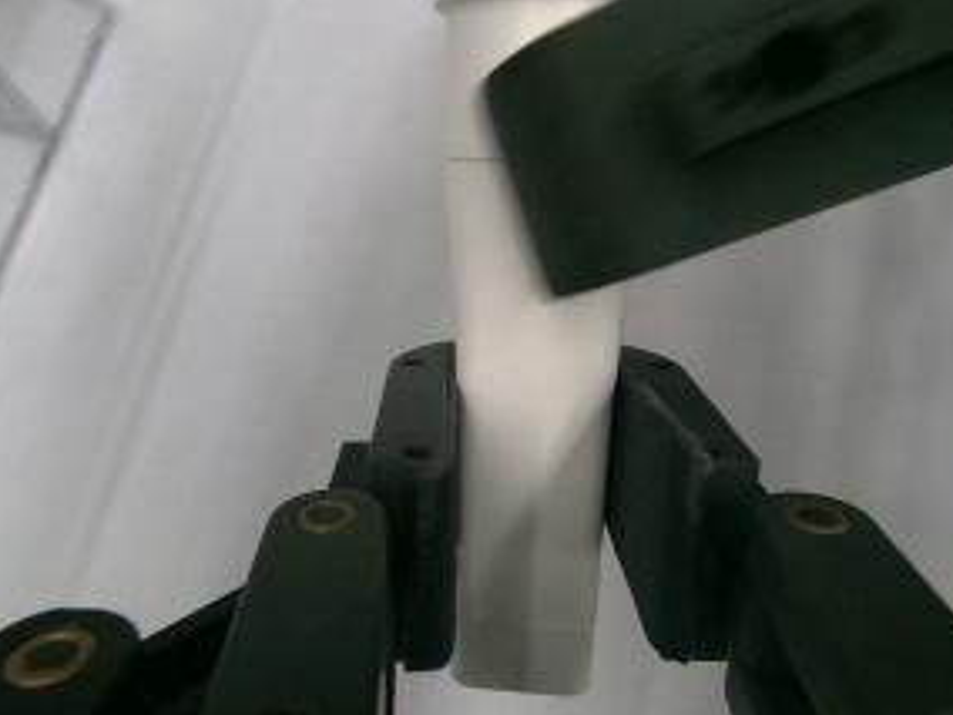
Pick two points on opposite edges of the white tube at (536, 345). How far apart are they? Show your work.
Real size ≈ 2.1 cm
Endpoints: (456, 347), (617, 343)
Size in pixels = √((617 - 456)² + (347 - 343)²) = 161 px
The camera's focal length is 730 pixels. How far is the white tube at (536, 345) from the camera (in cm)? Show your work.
Distance = focal length × real size / size in pixels = 730 × 2.1 / 161 = 9.5 cm
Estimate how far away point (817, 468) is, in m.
0.177
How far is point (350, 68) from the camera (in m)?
0.189
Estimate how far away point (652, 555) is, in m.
0.088
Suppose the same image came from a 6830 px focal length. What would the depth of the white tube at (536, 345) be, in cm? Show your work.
Distance = focal length × real size / size in pixels = 6830 × 2.1 / 161 = 89.1 cm
